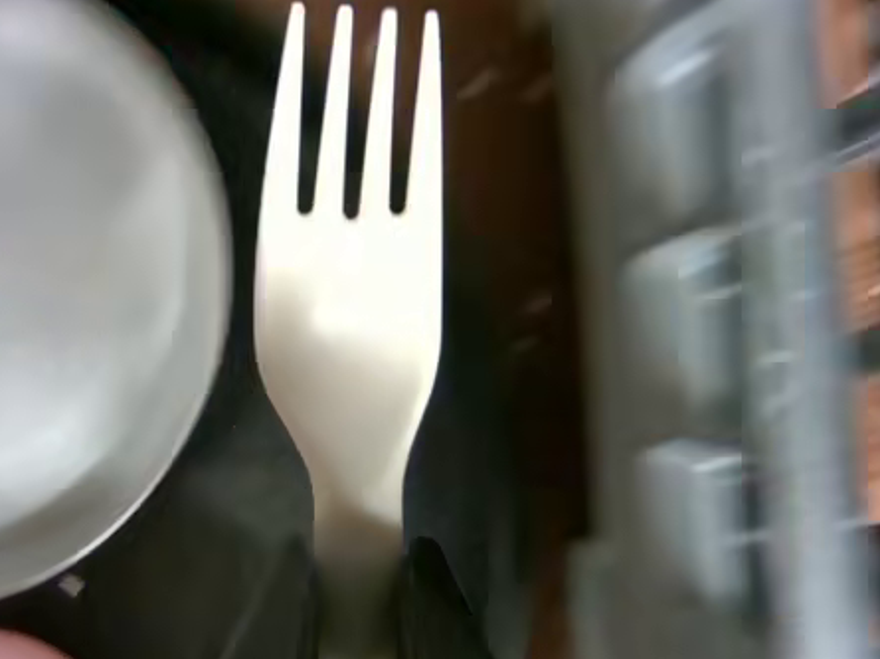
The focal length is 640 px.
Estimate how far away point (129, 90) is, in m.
0.199
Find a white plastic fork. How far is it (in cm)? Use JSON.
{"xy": [347, 270], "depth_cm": 10.6}
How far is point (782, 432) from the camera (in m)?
0.096
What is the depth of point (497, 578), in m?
0.185
